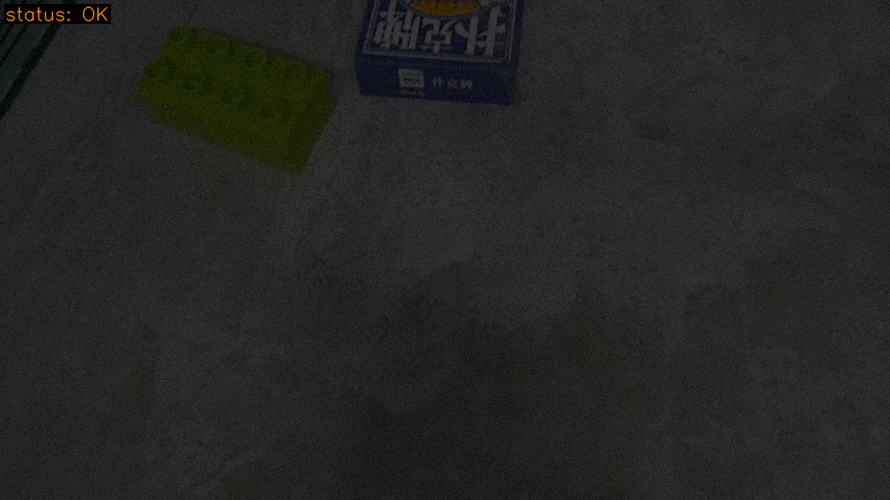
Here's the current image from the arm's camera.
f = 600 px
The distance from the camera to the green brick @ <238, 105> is 22 centimetres.
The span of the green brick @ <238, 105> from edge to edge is 4 centimetres.
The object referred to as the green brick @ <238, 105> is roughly 7 centimetres long.
